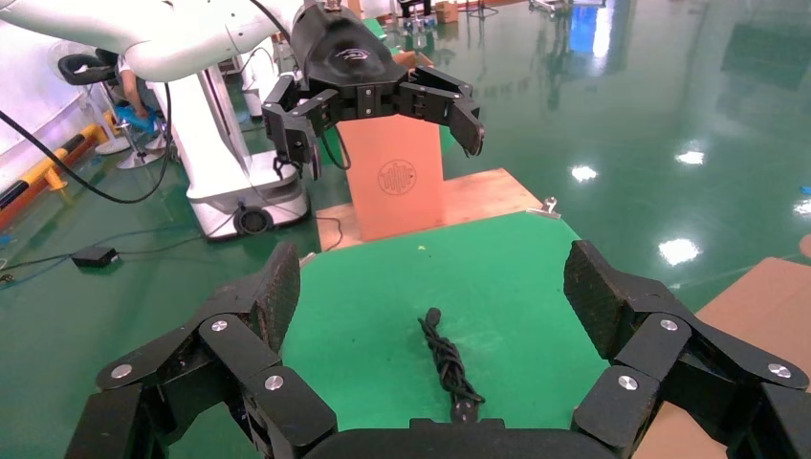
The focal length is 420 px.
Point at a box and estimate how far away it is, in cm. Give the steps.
Position in the image: (392, 142)
Endpoints: (349, 182), (441, 165)
Size in the image = √((441 - 349)² + (182 - 165)²) = 94 px
True size ≈ 32.9 cm
Depth = focal length × true size / size in the image = 420 × 32.9 / 94 = 147.0 cm
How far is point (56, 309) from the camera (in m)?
1.60
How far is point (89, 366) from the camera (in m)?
1.37
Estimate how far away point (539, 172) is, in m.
1.77
